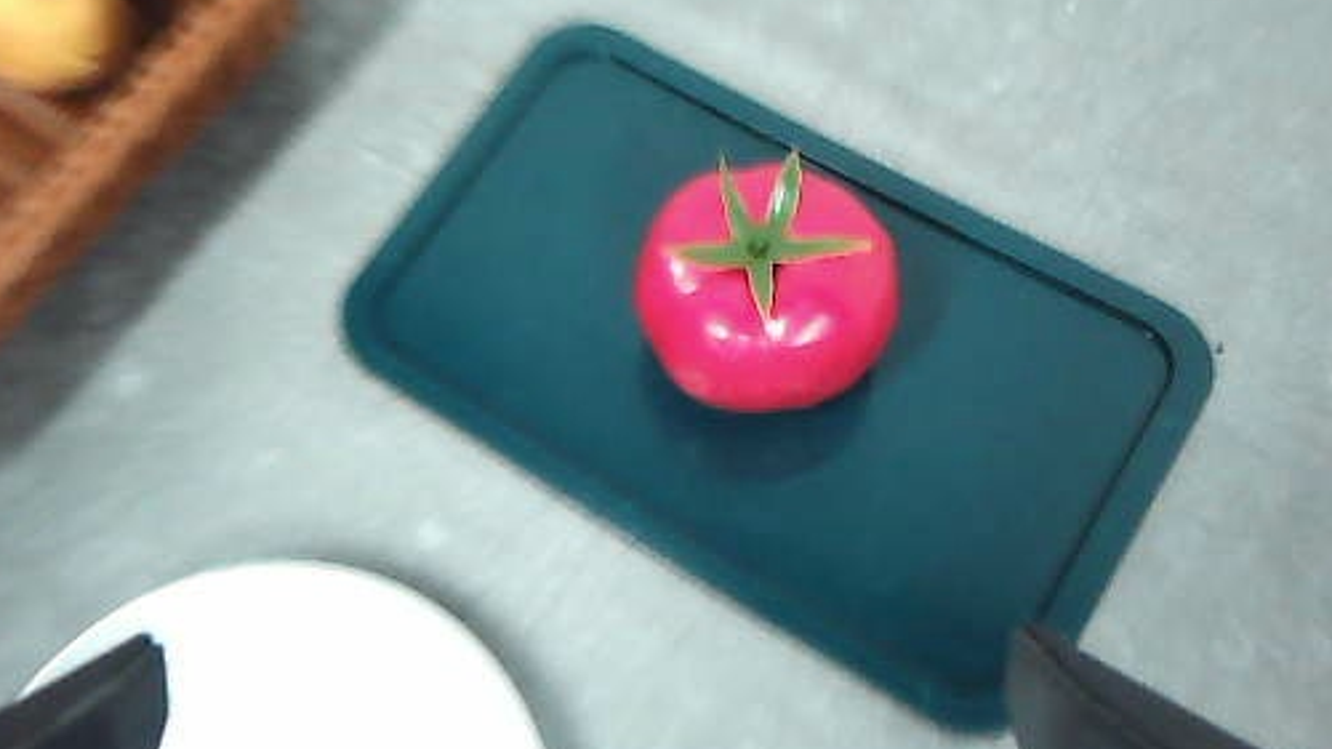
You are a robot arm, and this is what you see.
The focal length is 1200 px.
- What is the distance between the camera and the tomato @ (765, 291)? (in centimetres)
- roughly 34.4 cm
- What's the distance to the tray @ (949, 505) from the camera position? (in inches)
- roughly 15.3 in
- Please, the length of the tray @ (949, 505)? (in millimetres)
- roughly 265 mm
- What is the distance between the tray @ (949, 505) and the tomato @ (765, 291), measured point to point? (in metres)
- roughly 0.103 m
